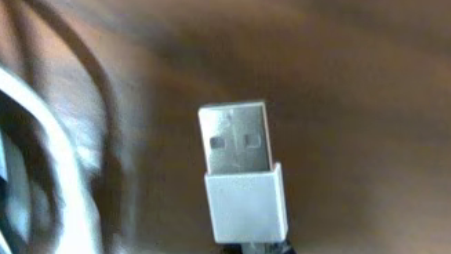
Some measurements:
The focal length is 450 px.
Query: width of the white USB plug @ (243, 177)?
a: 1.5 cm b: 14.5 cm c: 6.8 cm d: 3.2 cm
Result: a
